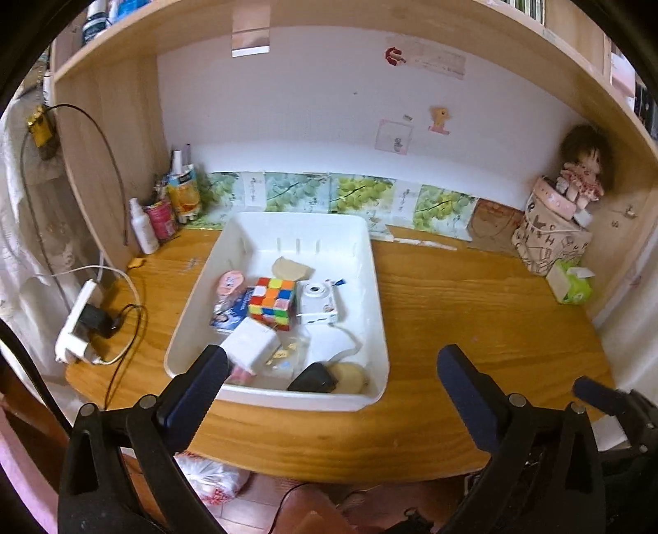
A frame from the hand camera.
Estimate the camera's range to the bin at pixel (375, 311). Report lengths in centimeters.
30.6 centimeters
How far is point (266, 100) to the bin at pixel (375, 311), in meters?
0.469 meters
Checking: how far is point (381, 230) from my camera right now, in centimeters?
56.2 centimeters
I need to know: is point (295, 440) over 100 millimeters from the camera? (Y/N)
Y
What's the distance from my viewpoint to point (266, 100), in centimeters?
42.6 centimeters
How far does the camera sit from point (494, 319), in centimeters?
39.6 centimeters
